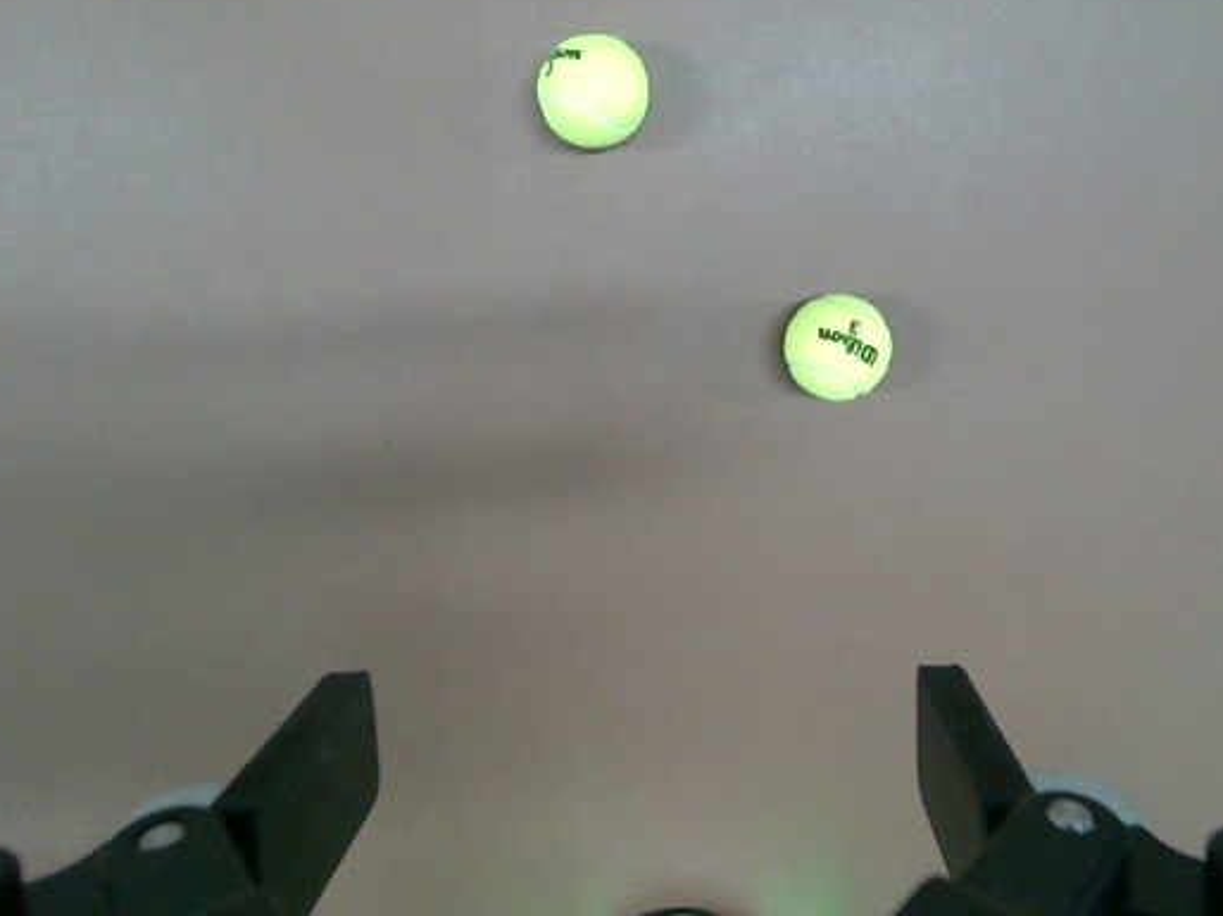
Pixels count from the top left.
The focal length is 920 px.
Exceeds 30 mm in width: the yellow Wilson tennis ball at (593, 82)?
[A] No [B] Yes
B
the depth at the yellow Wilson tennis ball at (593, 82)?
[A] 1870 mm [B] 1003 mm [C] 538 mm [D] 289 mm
C
